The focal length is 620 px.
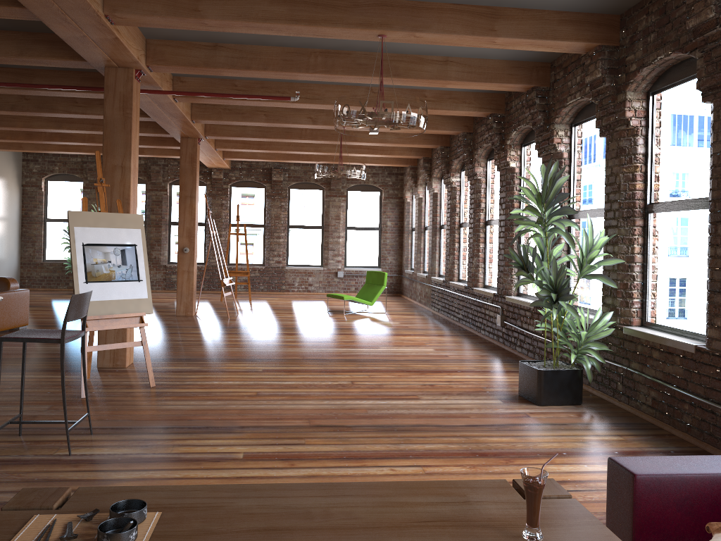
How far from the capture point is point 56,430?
432cm

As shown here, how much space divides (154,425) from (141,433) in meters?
0.20

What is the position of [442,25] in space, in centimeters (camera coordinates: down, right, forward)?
(-182, 69, 527)

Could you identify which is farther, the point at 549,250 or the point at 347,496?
the point at 549,250

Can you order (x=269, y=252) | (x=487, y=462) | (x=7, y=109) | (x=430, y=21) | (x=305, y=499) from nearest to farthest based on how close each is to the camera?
1. (x=305, y=499)
2. (x=487, y=462)
3. (x=430, y=21)
4. (x=7, y=109)
5. (x=269, y=252)

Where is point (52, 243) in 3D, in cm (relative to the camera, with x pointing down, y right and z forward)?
(4, -755, 1528)

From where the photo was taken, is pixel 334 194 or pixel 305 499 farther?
pixel 334 194

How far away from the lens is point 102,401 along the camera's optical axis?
5.10 meters

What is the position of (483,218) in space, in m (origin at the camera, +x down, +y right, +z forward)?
(-0.36, 1.91, 9.71)

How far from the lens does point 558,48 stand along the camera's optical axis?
5.56 m

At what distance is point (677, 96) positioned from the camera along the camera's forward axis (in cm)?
499

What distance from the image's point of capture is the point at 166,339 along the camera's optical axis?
823cm

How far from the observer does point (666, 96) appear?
5137mm

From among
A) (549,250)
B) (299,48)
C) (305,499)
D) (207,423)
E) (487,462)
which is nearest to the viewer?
(305,499)

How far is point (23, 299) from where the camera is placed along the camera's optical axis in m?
8.78

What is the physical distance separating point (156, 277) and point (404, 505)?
14.5 meters

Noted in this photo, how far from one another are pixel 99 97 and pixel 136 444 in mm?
5406

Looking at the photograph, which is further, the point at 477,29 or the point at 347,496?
the point at 477,29

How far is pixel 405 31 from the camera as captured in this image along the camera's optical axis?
5233 millimetres

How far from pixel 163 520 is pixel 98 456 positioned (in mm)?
2378

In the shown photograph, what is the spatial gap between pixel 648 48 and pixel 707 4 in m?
0.98

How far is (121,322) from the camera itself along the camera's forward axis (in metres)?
5.55

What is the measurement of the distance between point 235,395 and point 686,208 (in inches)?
156
